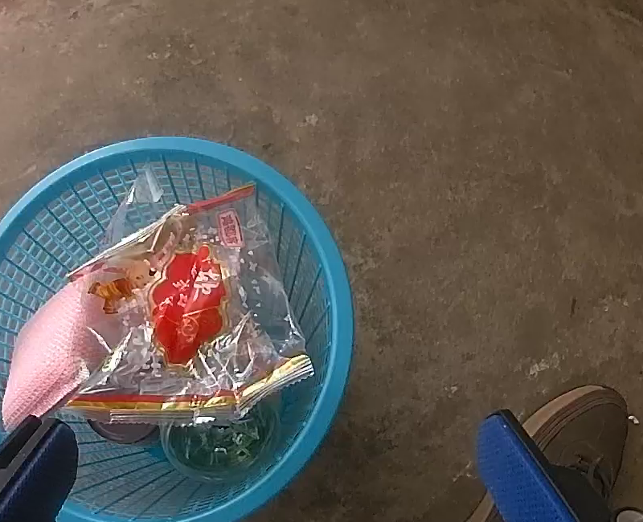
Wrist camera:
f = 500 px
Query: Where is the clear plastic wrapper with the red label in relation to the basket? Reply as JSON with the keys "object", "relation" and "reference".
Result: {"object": "clear plastic wrapper with red label", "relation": "in", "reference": "basket"}
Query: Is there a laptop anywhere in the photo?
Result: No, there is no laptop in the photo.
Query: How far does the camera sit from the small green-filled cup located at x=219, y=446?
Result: 27.9 cm or so.
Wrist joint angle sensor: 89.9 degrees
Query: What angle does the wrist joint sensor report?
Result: The wrist joint sensor reports 89.9 degrees.
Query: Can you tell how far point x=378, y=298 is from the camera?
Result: It's about 50.8 cm away.
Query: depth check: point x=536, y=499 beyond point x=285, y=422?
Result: no
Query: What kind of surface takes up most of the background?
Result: A bare, brownish concrete-like floor
